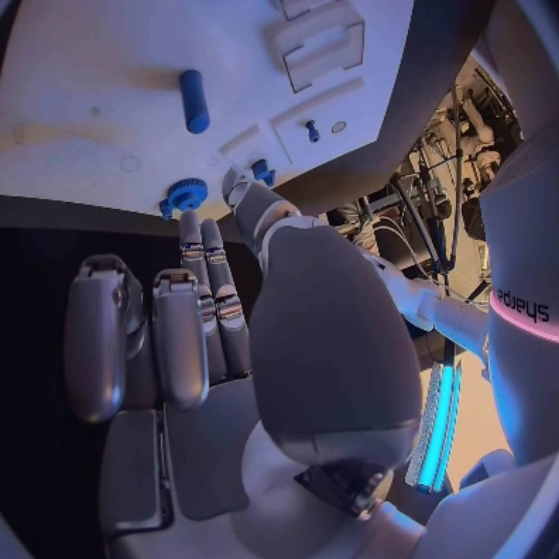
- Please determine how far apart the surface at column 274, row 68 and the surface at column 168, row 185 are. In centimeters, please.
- approx. 17.9 centimeters
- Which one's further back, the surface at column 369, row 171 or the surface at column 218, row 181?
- the surface at column 369, row 171
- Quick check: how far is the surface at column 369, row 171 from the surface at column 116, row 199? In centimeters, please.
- approx. 54.4 centimeters
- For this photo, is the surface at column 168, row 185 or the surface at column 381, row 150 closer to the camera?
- the surface at column 168, row 185
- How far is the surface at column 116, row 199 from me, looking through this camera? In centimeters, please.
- approx. 17.9 centimeters
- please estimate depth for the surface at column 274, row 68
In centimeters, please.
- approx. 12.1 centimeters
